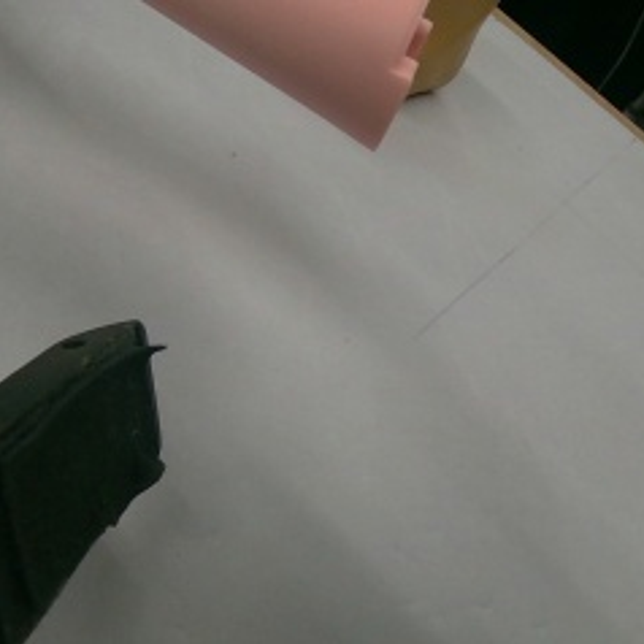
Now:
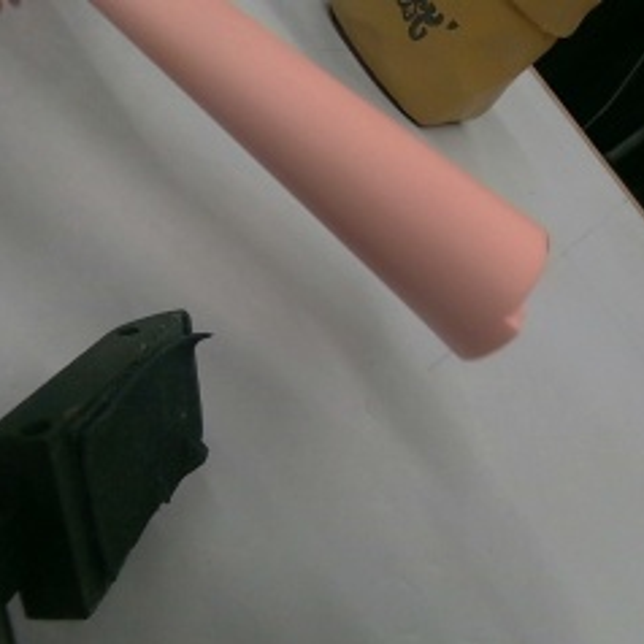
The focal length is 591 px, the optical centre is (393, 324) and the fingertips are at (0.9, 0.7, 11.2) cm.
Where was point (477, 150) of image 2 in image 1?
[455, 115]
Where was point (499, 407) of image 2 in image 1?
[500, 365]
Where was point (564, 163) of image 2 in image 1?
[556, 113]
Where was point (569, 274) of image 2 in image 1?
[573, 222]
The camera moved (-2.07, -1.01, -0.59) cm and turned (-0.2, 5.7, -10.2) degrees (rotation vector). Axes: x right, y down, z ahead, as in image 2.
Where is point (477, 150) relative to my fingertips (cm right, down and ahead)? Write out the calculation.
Same point in image 1: (455, 115)
Lens distortion: small
Corrected for the turn = (455, 115) rotated by (0.2, -5.7, 10.2) degrees = (432, 123)
Shift in x = 432 - 477 = -45 px
Pixels from centre = 432 - 393 = 39 px
Depth = (focal length × move right - pixels from centre × move ahead) / shift = (591 × (-2.07) - 39 × (-0.59)) / (-45) = (-1223.37 - (-23.01)) / (-45) = -1200.36 / (-45) = 26.7 cm
Right of the camera = (x - centre x) × depth / focal length = (477 - 393) × 26.7 / 591 = 3.8 cm
Down from the camera = (y - centre y) × depth / focal length = (150 - 324) × 26.7 / 591 = -7.9 cm
From the fingertips = (right, down, depth) - fingertips = (3.8, -7.9, 26.7) - (0.9, 0.7, 11.2) = (2.9, -8.6, 15.5) cm
If I closed now, would that point be between the fingertips? no
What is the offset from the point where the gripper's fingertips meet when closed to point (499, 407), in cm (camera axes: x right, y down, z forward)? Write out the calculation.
Same point in image 1: (500, 365)
Lens distortion: small
Corrected for the turn = (500, 365) rotated by (0.2, -5.7, 10.2) degrees = (432, 375)
Shift in x = 432 - 499 = -67 px
Pixels from centre = 432 - 393 = 39 px
Depth = (focal length × move right - pixels from centre × move ahead) / shift = (591 × (-2.07) - 39 × (-0.59)) / (-67) = (-1223.37 - (-23.01)) / (-67) = -1200.36 / (-67) = 17.9 cm
Right of the camera = (x - centre x) × depth / focal length = (499 - 393) × 17.9 / 591 = 3.2 cm
Down from the camera = (y - centre y) × depth / focal length = (407 - 324) × 17.9 / 591 = 2.5 cm
From the fingertips = (right, down, depth) - fingertips = (3.2, 2.5, 17.9) - (0.9, 0.7, 11.2) = (2.3, 1.8, 6.7) cm
If I closed now, would that point be between the fingertips? no
